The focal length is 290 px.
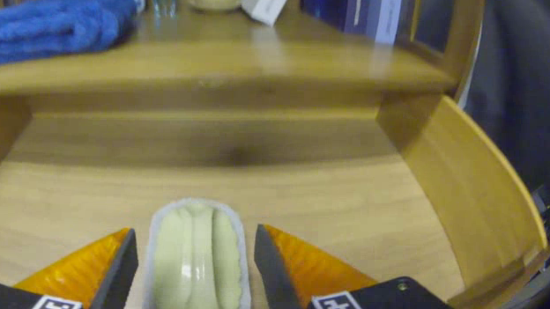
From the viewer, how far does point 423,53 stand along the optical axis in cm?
29.8

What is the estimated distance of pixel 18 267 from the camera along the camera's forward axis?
14.2 cm

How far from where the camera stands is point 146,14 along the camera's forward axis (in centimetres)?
35.6

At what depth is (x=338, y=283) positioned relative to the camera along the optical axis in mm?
100

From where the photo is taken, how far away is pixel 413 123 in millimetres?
312

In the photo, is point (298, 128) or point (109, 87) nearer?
point (109, 87)

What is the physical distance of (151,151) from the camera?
0.282m

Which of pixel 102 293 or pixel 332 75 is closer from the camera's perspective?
pixel 102 293

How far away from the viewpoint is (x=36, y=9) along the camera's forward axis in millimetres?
161

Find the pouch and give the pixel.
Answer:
(196, 266)

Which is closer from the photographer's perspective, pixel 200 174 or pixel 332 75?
pixel 332 75

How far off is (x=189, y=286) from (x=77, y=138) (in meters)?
0.245

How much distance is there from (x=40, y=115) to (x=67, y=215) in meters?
0.195

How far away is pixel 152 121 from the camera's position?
0.325 metres

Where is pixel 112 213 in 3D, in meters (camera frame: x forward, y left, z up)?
(0.214, 0.134, -0.062)

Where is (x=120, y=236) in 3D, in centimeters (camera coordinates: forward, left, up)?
(12.3, 7.3, -4.9)

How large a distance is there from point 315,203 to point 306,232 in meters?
0.038

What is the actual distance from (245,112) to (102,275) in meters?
0.286
